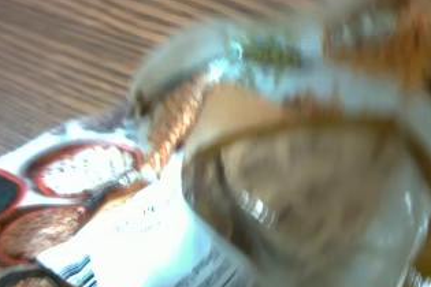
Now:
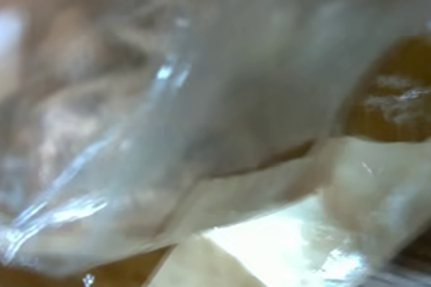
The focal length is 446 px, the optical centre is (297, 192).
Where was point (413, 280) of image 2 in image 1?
out of view
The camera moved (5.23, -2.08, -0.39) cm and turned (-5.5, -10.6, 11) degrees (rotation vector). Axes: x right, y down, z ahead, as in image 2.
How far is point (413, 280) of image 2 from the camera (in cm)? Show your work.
Same point in image 1: out of view, so can't triangulate
Depth ~ 10.7 cm
